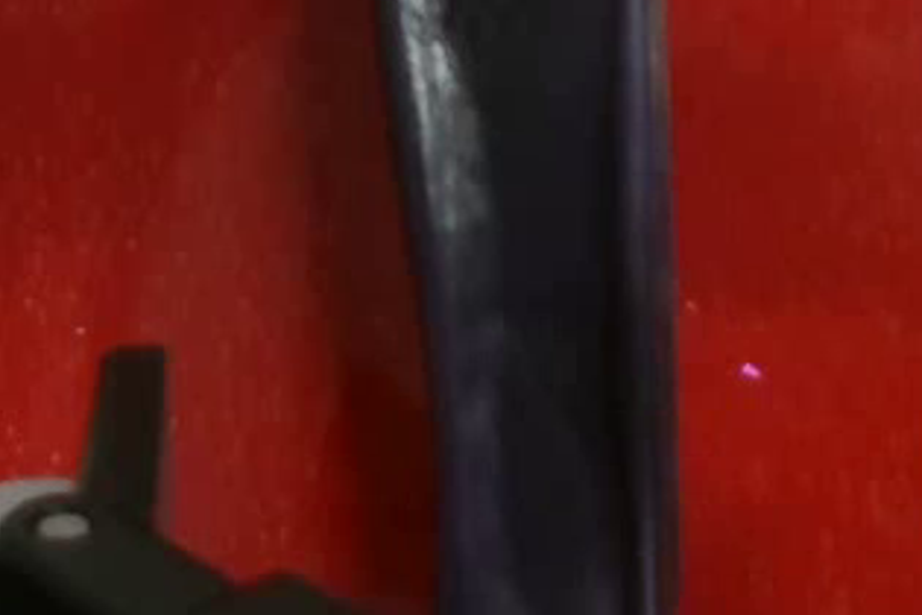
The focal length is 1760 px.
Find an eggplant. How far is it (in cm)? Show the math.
Location: (522, 112)
Edges: (405, 188), (668, 169)
Span in pixels = sqrt((668 - 405)^2 + (188 - 169)^2) = 264 px
Physical span: about 3.2 cm
Depth = focal length * physical span / span in pixels = 1760 * 3.2 / 264 = 21.3 cm
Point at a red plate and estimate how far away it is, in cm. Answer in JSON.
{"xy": [83, 232], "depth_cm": 24.9}
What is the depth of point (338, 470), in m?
0.242
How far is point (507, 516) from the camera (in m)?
0.212
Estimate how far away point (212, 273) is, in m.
0.248
